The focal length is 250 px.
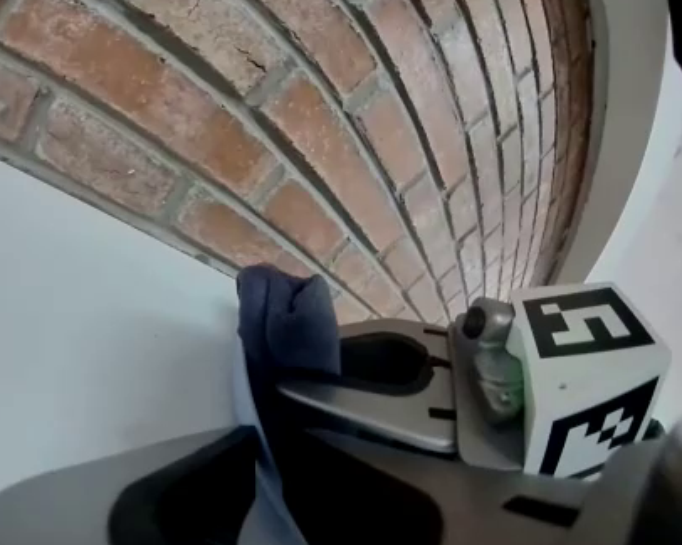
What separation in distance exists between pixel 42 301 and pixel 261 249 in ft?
0.640

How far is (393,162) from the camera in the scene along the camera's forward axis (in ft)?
0.882

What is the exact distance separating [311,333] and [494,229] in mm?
488

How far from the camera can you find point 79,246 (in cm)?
10.9

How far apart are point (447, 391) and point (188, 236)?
0.225m

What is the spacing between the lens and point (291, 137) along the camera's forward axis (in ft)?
0.652

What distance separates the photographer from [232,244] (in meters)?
0.229

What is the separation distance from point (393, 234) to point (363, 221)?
61 mm

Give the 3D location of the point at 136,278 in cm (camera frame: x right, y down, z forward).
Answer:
(-14.2, 0.1, 14.1)

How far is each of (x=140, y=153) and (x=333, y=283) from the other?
0.264 metres

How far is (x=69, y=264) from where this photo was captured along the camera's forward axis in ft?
0.316

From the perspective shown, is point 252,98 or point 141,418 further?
point 252,98

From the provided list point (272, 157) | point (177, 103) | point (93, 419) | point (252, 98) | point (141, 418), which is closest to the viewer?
point (93, 419)

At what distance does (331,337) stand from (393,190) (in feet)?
0.718

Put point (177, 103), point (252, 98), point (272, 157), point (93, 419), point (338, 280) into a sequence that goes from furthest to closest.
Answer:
point (338, 280) > point (272, 157) > point (252, 98) > point (177, 103) > point (93, 419)

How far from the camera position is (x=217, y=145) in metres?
0.170

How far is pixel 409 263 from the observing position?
0.402 m

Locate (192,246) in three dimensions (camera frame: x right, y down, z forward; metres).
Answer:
(-0.134, -0.027, 0.206)

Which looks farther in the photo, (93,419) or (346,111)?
(346,111)

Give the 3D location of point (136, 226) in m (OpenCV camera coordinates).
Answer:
(-0.164, -0.044, 0.165)

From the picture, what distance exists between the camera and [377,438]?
104mm

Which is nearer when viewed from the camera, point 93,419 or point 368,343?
point 93,419

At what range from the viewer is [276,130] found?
0.189m
